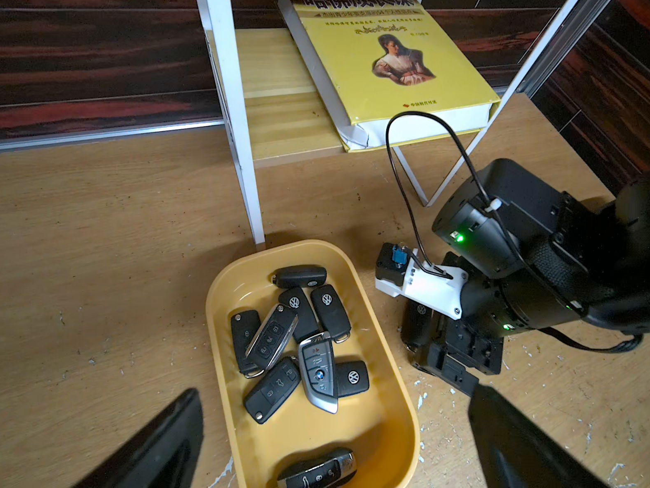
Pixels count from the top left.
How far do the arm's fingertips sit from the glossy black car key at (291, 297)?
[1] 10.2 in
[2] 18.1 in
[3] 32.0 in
1
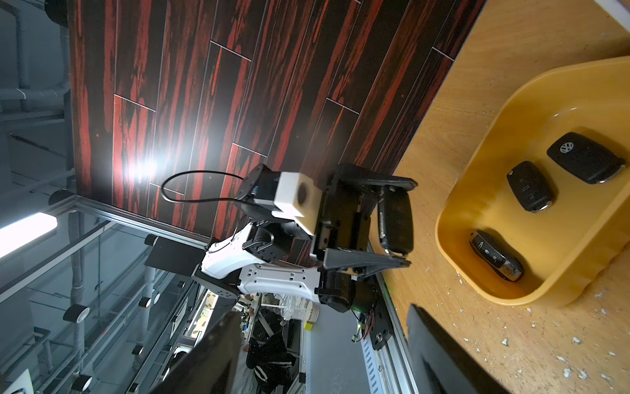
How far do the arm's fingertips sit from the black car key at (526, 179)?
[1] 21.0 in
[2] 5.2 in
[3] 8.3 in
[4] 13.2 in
4
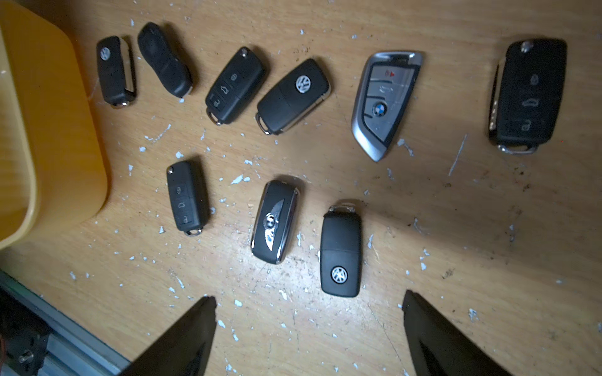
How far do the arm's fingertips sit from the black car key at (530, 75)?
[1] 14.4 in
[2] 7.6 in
2
